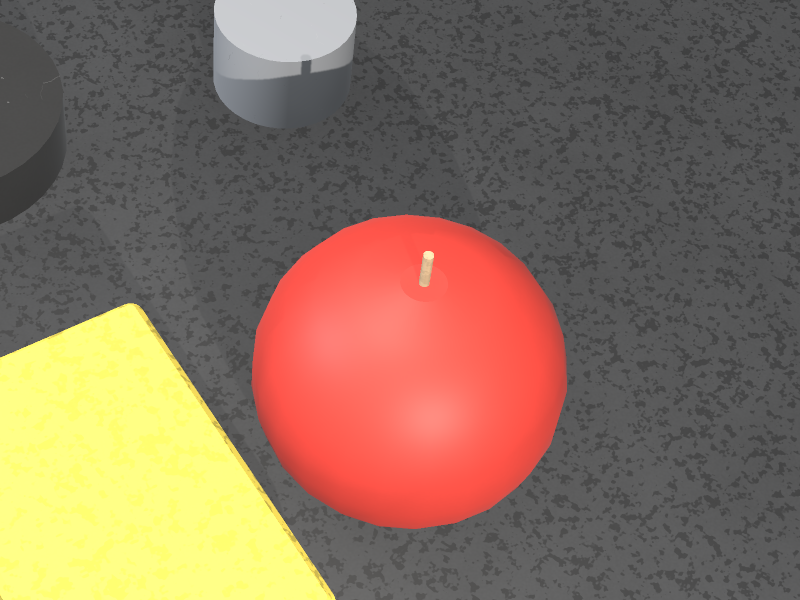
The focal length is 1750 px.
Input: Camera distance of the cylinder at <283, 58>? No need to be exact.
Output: approximately 503mm
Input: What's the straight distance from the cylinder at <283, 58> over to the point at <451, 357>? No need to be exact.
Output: approximately 143mm
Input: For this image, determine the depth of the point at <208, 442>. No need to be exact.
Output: approximately 419mm
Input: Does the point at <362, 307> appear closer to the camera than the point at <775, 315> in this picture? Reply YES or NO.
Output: YES
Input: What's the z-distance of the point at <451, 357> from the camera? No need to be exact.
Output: approximately 396mm
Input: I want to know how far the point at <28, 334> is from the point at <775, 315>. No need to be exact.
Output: approximately 209mm
